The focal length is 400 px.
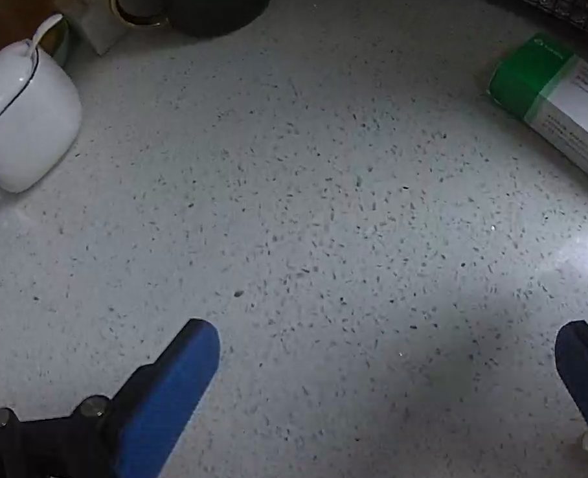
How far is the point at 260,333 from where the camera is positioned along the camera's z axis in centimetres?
17.6

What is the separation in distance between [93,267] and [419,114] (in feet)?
0.658

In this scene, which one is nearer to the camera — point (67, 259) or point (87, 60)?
point (67, 259)

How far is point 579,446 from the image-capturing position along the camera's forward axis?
0.127 meters

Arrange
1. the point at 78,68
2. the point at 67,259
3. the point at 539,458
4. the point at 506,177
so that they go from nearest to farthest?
the point at 539,458, the point at 506,177, the point at 67,259, the point at 78,68

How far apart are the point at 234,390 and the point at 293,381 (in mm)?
28

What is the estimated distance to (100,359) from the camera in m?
0.185

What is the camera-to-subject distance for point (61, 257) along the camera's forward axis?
0.211 meters

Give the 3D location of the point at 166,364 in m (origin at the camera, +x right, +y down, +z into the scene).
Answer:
(-0.034, 0.032, 0.097)

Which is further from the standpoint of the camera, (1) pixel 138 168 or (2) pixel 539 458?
(1) pixel 138 168

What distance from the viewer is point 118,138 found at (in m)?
0.234

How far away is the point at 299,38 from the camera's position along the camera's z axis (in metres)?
0.238

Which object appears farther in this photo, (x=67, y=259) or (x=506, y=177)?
(x=67, y=259)

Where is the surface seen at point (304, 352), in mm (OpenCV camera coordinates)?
(3, 50, 169)

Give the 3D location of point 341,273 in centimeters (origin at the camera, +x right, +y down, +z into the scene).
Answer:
(2.1, 1.5, 17.8)

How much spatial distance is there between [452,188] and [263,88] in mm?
125

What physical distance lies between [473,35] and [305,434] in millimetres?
253

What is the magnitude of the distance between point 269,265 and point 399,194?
0.071 metres

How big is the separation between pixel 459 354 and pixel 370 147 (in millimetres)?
112

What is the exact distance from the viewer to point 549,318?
0.496 feet

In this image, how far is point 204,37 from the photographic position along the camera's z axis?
254 mm

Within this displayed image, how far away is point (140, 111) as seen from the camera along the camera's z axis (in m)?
0.239

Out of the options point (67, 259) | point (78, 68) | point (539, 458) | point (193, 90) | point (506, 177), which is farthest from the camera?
point (78, 68)
